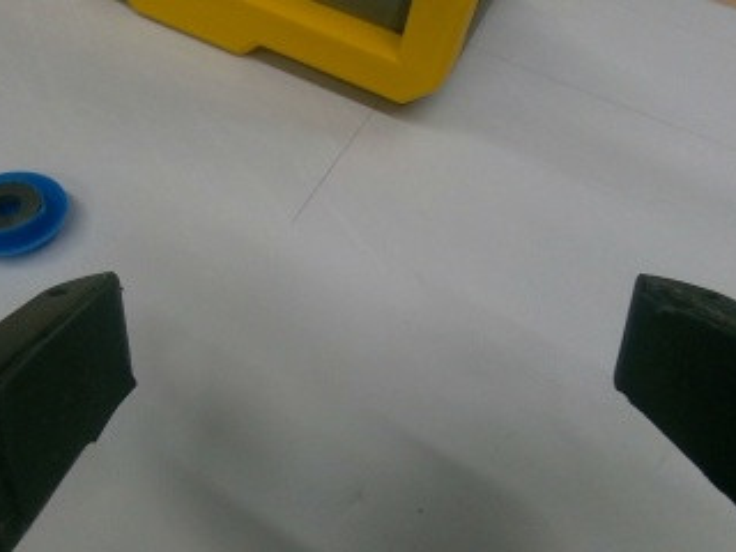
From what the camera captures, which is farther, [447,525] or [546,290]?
[546,290]

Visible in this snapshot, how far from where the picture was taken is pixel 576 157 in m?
0.198

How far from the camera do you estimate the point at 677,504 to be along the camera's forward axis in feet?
0.416

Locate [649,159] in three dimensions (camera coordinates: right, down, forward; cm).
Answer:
(11.2, -4.6, 20.7)

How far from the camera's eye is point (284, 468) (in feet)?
0.364

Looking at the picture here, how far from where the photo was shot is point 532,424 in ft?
0.427

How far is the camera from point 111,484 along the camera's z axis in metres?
0.101

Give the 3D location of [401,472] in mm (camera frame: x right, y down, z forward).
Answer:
(8, 46, 116)

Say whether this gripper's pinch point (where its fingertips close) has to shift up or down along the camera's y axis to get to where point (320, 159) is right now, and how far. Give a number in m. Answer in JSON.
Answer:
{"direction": "up", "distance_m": 0.048}

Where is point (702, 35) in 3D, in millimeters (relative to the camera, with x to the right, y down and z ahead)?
(182, -131, 286)

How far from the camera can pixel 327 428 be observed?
11.8 centimetres

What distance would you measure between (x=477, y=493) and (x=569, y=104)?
0.170 meters

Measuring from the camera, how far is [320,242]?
149mm

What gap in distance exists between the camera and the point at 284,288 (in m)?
0.137

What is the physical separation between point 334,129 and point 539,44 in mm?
127

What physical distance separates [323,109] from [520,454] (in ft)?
0.435

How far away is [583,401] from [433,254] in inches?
2.27

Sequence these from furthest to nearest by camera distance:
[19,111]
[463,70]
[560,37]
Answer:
[560,37]
[463,70]
[19,111]

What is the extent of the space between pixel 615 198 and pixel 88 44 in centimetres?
20.3

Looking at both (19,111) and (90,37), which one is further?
(90,37)

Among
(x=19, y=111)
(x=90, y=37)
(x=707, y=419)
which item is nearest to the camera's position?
(x=707, y=419)

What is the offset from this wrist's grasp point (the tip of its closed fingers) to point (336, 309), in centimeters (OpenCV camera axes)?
(-0.9, 0.1, 2.4)

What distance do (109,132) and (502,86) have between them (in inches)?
6.18

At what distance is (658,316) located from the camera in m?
0.082

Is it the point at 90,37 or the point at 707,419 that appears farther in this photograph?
the point at 90,37

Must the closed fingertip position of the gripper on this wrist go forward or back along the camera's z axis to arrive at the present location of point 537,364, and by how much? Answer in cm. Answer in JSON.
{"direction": "forward", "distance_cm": 2.8}

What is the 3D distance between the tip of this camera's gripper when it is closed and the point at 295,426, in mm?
32
